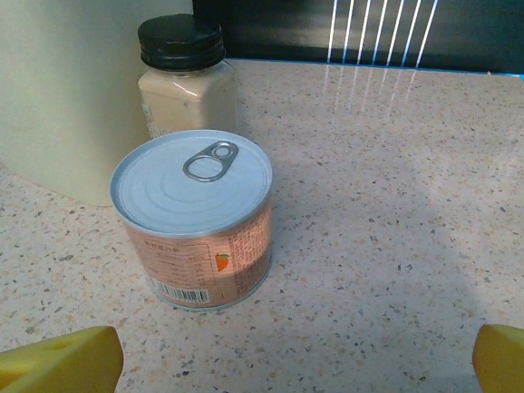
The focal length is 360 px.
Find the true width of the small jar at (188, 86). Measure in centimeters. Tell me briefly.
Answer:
The small jar at (188, 86) is approximately 5 centimeters in width.
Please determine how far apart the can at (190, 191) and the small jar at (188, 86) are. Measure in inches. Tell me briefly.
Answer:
As the crow flies, the can at (190, 191) to the small jar at (188, 86) is 2 inches.
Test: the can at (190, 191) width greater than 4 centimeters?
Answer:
Yes.
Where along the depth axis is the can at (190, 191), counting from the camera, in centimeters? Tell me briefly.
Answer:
The range from the camera to the can at (190, 191) is 16 centimeters.
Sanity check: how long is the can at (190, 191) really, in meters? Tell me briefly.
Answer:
The longest side of the can at (190, 191) is approximately 0.09 meters.
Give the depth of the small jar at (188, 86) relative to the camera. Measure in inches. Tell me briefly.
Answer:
Along the camera's viewing axis, the small jar at (188, 86) is 7 inches out.
